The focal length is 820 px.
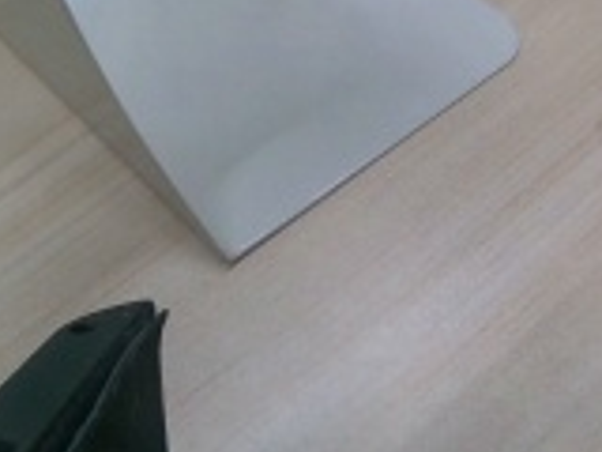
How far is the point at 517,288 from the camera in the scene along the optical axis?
0.14 meters

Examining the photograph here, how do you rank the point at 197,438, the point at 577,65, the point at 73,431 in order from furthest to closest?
1. the point at 577,65
2. the point at 197,438
3. the point at 73,431

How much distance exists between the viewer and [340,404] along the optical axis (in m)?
0.13

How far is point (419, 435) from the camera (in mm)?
130

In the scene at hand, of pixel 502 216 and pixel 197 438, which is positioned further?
pixel 502 216

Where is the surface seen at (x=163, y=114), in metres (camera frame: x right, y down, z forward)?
(-0.027, -0.022, 0.169)

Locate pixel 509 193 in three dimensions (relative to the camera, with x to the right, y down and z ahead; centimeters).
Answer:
(4.0, -0.6, 15.7)

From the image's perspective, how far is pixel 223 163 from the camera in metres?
0.16

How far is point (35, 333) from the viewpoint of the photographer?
14.3 cm

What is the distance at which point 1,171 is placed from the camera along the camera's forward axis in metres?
0.16

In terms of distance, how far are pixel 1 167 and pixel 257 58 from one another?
5.6cm

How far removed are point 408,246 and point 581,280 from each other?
32mm

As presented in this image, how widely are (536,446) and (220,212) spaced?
0.232 feet

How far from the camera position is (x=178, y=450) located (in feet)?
0.43

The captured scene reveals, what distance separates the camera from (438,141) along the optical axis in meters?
0.16

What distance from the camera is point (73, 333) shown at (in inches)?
3.55

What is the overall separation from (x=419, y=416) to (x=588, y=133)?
0.234 feet

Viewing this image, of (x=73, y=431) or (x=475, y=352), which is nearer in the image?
(x=73, y=431)

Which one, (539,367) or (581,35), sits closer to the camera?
(539,367)

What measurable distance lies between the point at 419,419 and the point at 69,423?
0.234 ft

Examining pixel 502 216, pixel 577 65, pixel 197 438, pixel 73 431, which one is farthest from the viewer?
pixel 577 65

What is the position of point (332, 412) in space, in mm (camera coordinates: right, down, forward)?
(5, 31, 133)

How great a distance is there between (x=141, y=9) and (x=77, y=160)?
0.04 m
